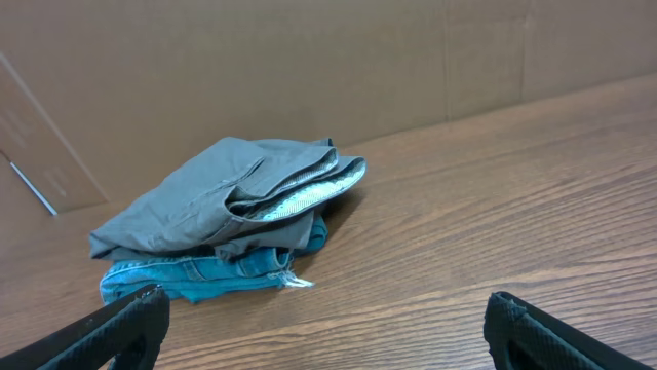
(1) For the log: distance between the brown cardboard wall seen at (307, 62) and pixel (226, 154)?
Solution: about 204 millimeters
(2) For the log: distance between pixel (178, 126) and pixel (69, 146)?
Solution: about 196 millimeters
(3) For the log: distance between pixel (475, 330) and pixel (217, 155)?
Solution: about 387 millimeters
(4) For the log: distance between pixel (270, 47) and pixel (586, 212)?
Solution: about 474 millimeters
